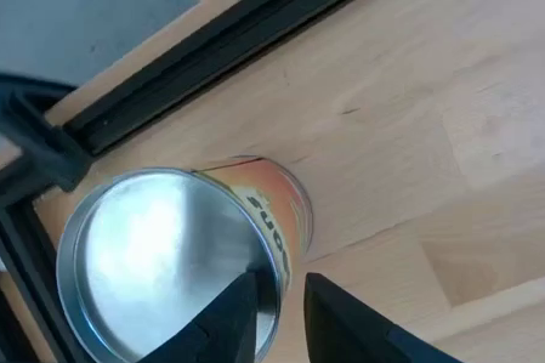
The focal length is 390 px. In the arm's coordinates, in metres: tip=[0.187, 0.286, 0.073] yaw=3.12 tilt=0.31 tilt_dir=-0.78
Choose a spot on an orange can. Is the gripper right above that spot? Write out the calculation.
Orange can: at (169, 264)
Spot straight below the gripper: (278, 291)
Offset right in the image ≈ -0.033 m
Offset up in the image ≈ 0.006 m
Image right, in the arm's axes = (cos(yaw), sin(yaw)) = (cos(3.12), sin(3.12)) = (-1.000, 0.022)
Image up, in the arm's axes = (-sin(yaw), cos(yaw)) = (-0.022, -1.000)
Move = offset right × image right + offset up × image up = -0.033 × (-1.000, 0.022) + 0.006 × (-0.022, -1.000) = (0.033, -0.007) m
New position = tip + move = (0.187, 0.286) + (0.033, -0.007) = (0.220, 0.279) m
Distance to move = √(0.033² + (-0.007)²) = 0.034 m
Lined up (within 0.02 m)? 0.034 ≥ 0.02, so no
